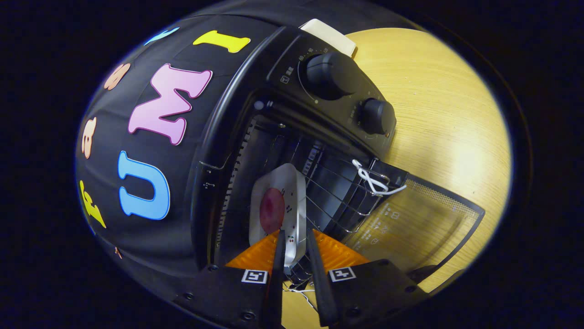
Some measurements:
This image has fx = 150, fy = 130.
Prompt: Given the surface at (198,197) and the surface at (377,250), return the one farther from the camera. Reply in plain English.
Response: The surface at (377,250) is deeper.

Prompt: Camera distance of the surface at (371,128) (centimetres)? Reply in plain English.
Response: The depth is 10.9 centimeters.

Prompt: At what distance from the camera does the surface at (401,235) appear (centimetres)? Reply in plain English.
Response: Roughly 11.9 centimeters from the viewpoint.

Prompt: Depth to the surface at (257,105), please. (Unit: centimetres) Reply in plain English.
Response: Approximately 7.2 centimeters.

Prompt: Tell me how far into the scene the surface at (245,112) sits, measured from the camera. (Unit: centimetres) Reply in plain English.
Response: 7.1 centimeters or so.

Prompt: The surface at (399,204): less than 30 centimeters from camera?
Response: Yes.

